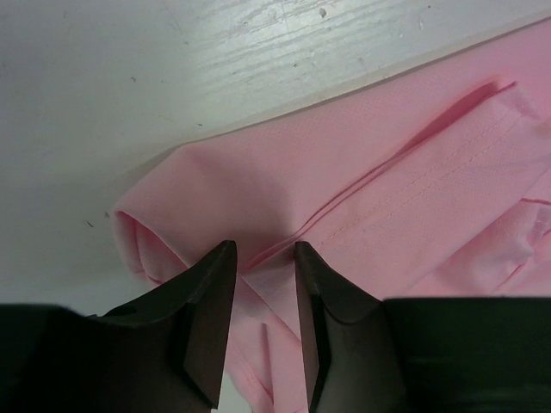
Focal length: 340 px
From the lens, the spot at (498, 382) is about 3 centimeters away.
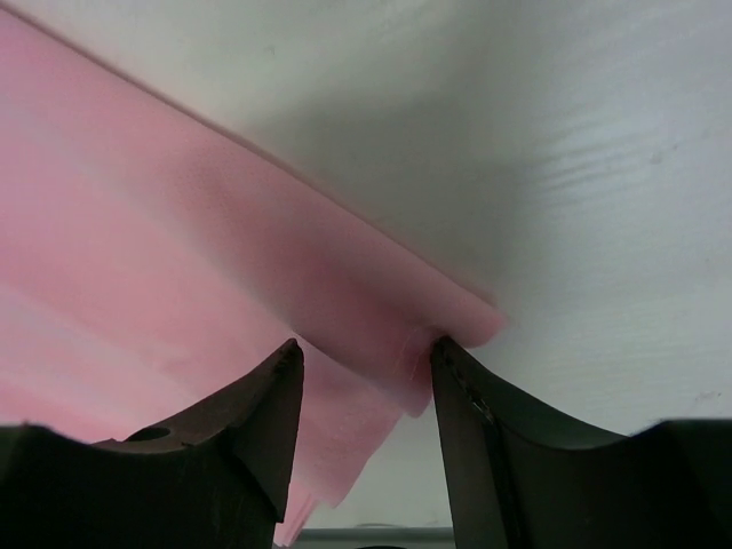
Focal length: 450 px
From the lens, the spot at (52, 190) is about 15 centimeters away.
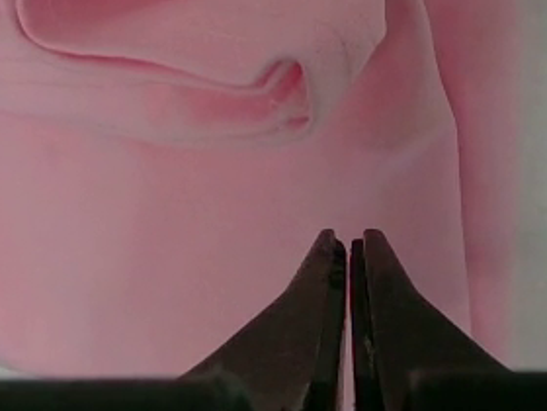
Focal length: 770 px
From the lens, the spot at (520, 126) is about 18 centimeters away.
